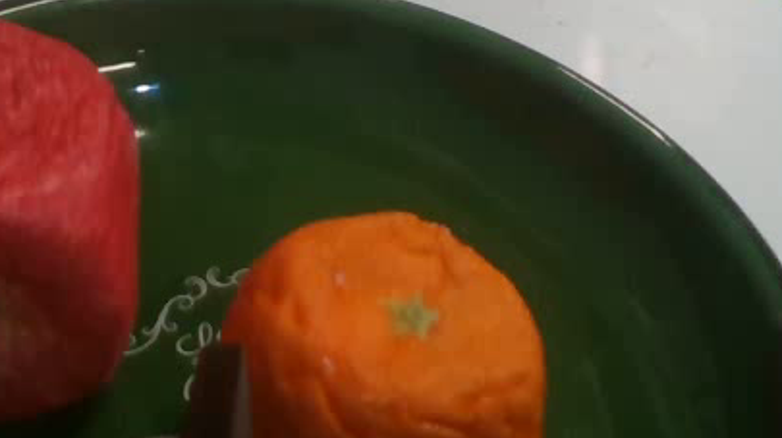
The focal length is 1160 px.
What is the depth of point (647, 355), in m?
0.26
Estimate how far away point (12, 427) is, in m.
0.23
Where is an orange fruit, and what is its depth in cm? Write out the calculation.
Pixel: (392, 348)
Edges: (231, 313), (540, 433)
Size in the image = √((540 - 231)² + (433 - 313)²) = 331 px
Real size ≈ 5.7 cm
Depth = focal length × real size / size in the image = 1160 × 5.7 / 331 = 20.0 cm
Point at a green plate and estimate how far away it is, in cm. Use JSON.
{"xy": [290, 103], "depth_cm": 30.4}
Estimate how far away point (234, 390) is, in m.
0.16
